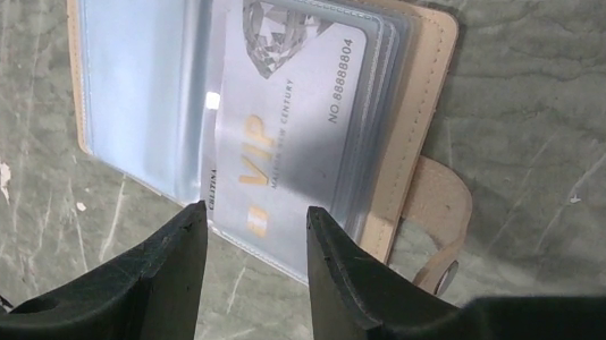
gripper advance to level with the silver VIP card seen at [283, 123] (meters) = 0.026
